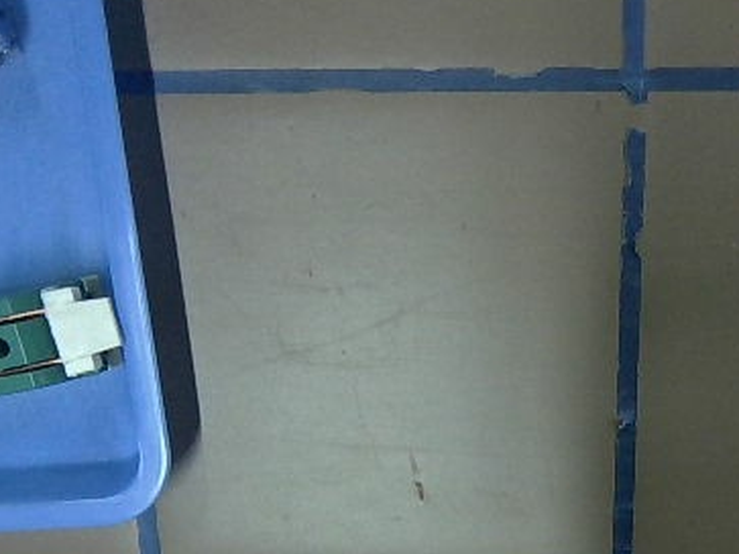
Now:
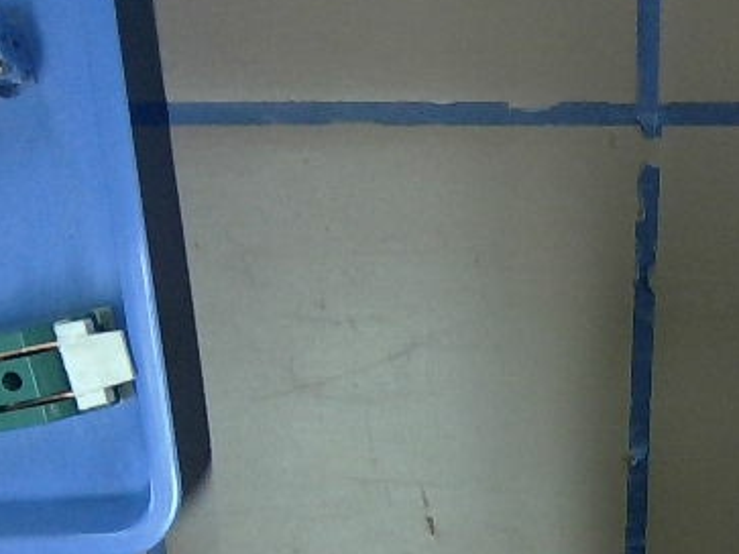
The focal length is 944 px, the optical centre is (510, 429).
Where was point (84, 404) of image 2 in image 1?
[72, 370]
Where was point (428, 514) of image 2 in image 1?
[417, 479]
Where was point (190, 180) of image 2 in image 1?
[176, 147]
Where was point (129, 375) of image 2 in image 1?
[116, 342]
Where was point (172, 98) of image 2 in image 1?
[157, 67]
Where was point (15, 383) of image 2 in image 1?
[2, 350]
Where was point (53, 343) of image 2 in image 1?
[41, 310]
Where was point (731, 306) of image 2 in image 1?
[717, 270]
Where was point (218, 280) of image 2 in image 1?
[206, 247]
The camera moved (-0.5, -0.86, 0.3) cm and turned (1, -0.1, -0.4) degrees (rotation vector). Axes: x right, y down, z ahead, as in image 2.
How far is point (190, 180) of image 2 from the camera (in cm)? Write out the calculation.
In image 1: (176, 147)
Lens distortion: small
Corrected for the turn = (176, 147) rotated by (-1, 0.1, 0.4) degrees = (181, 163)
Shift in y = 163 - 180 = -17 px
Pixels from centre = 163 - 429 = -266 px
Depth = (focal length * move down - pixels from centre * move ahead) / shift = (944 * (-0.86) - (-266) * 0.3) / (-17) = (-811.84 - (-79.8)) / (-17) = -732.04 / (-17) = 43.1 cm
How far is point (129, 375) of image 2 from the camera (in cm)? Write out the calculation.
In image 1: (116, 342)
Lens distortion: small
Corrected for the turn = (116, 342) rotated by (-1, 0.1, 0.4) degrees = (119, 356)
Shift in y = 356 - 375 = -19 px
Pixels from centre = 356 - 429 = -73 px
Depth = (focal length * move down - pixels from centre * move ahead) / shift = (944 * (-0.86) - (-73) * 0.3) / (-19) = (-811.84 - (-21.9)) / (-19) = -789.94 / (-19) = 41.6 cm
